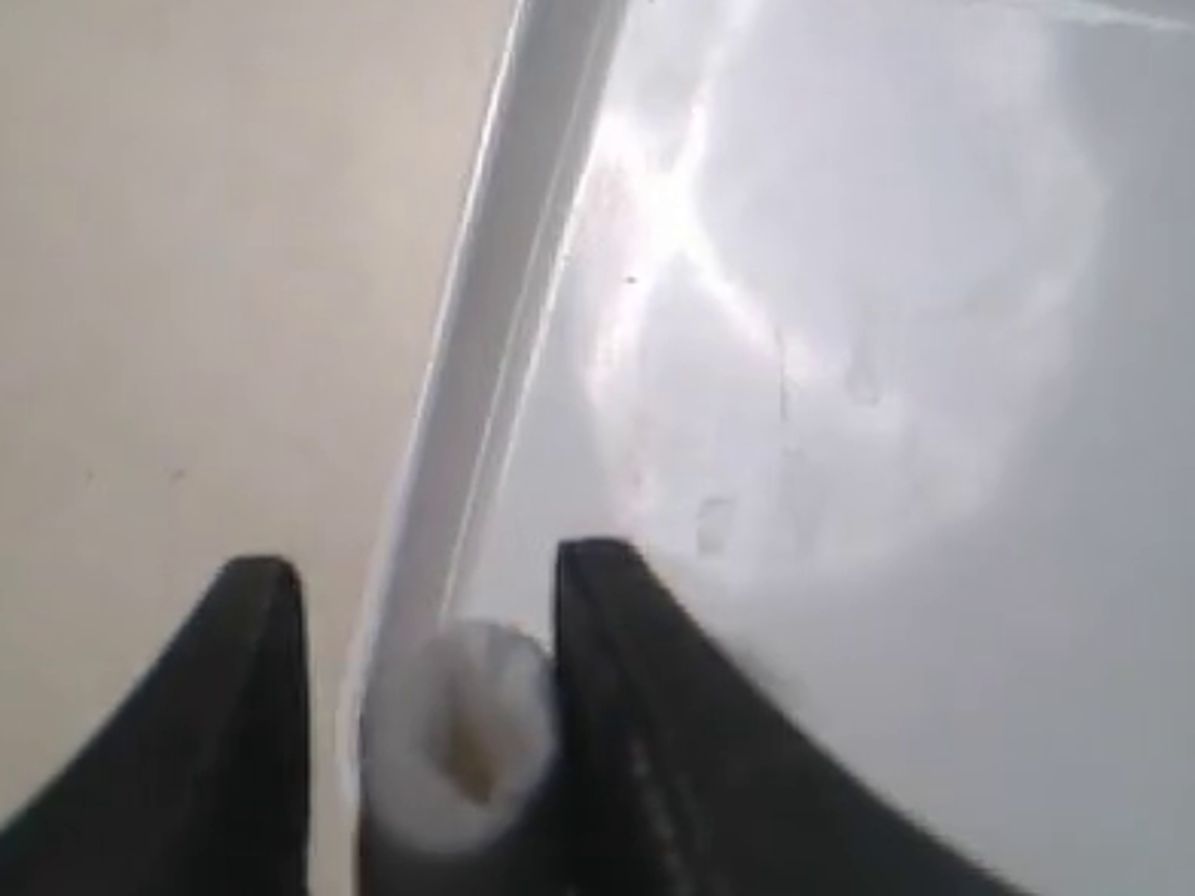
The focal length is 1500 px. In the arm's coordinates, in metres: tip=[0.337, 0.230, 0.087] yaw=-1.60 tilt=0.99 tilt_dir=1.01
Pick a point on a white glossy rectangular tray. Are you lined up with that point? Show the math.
White glossy rectangular tray: at (922, 281)
Going straight down, the gripper lands at: (1084, 591)
Offset right in the picture ≈ -0.021 m
Offset up in the picture ≈ 0.037 m
Picture right, in the arm's axes = (cos(yaw), sin(yaw)) = (cos(-1.60), sin(-1.60)) = (-0.029, -1.000)
Picture up, in the arm's axes = (-sin(yaw), cos(yaw)) = (1.000, -0.029)
Move = offset right × picture right + offset up × picture up = -0.021 × (-0.029, -1.000) + 0.037 × (1.000, -0.029) = (0.038, 0.020) m
Goal = tip + move = (0.337, 0.230) + (0.038, 0.020) = (0.375, 0.250) m
Length of the move = √(0.038² + 0.020²) = 0.043 m
Lined up (within 0.02 m)? 0.043 ≥ 0.02, so no
